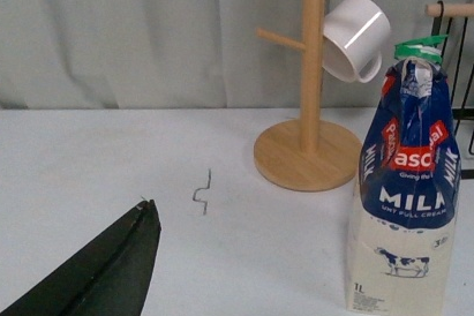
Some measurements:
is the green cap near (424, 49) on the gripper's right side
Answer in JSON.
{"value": true}
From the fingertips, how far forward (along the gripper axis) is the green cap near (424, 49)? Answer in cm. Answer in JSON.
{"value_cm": 19.5}
